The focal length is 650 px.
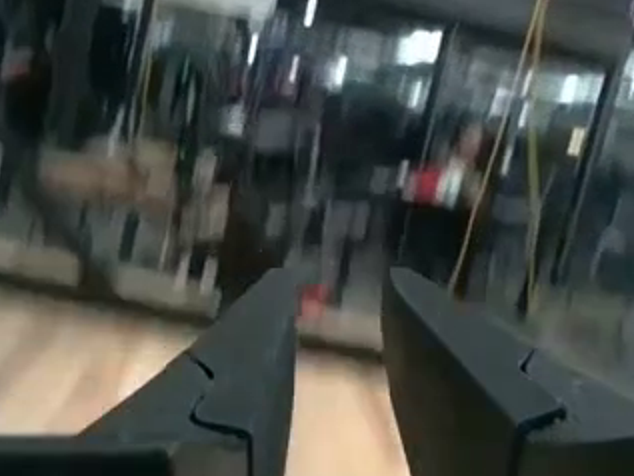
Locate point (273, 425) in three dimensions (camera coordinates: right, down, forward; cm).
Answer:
(-0.5, 2.0, 7.2)

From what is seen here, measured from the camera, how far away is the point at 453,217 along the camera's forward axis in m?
4.083

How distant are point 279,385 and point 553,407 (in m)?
0.029

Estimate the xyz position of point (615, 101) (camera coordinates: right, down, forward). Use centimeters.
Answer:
(182.9, -84.7, 402.6)

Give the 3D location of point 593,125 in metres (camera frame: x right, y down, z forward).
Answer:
(1.700, -0.702, 4.051)

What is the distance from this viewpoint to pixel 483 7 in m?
3.886

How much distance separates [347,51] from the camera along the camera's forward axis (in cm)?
384.6

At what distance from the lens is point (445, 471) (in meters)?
0.082

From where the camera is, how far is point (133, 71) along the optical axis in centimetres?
343.5

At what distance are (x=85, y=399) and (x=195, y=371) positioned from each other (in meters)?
0.541

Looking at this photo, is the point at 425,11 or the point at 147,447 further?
the point at 425,11

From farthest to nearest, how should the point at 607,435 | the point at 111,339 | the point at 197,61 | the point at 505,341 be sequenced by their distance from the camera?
the point at 197,61
the point at 111,339
the point at 505,341
the point at 607,435

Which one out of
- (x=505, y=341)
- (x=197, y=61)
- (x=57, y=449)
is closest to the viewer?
(x=57, y=449)

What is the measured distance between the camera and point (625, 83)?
4001mm

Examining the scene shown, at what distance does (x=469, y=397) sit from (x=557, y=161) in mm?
4292

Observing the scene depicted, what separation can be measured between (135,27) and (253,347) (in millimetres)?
3624

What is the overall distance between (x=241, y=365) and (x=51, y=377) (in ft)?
1.868

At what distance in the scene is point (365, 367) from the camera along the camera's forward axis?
0.797 meters

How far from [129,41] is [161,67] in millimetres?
239

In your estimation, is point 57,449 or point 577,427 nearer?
point 57,449

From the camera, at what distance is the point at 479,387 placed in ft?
0.229

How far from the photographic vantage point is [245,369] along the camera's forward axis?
7.1 centimetres
